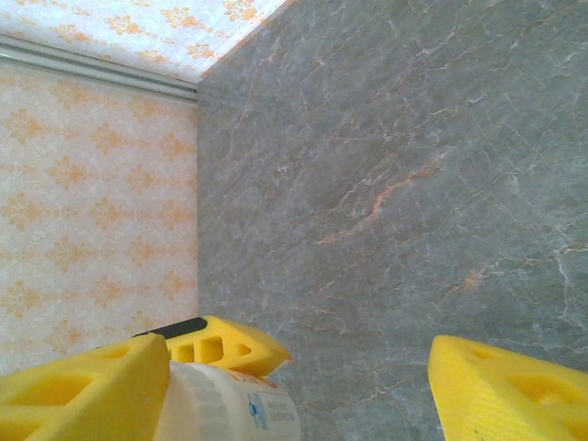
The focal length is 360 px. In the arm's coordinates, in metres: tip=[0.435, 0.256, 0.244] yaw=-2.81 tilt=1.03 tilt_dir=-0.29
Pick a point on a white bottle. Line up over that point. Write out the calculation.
White bottle: at (213, 403)
Going straight down, the gripper lands at: (581, 288)
Error right in the picture ≈ -0.016 m
Error up in the picture ≈ -0.015 m
Picture right, in the arm's axes = (cos(yaw), sin(yaw)) = (cos(-2.81), sin(-2.81)) = (-0.946, -0.326)
Picture up, in the arm's axes = (-sin(yaw), cos(yaw)) = (0.326, -0.946)
Move = error right · picture right + error up · picture up = -0.016 · (-0.946, -0.326) + (-0.015) · (0.326, -0.946) = (0.010, 0.019) m
Target = tip + move = (0.435, 0.256) + (0.010, 0.019) = (0.445, 0.275) m
Distance to move = √(0.010² + 0.019²) = 0.021 m
Lined up to begin with (within 0.02 m)? 0.021 ≥ 0.02, so no
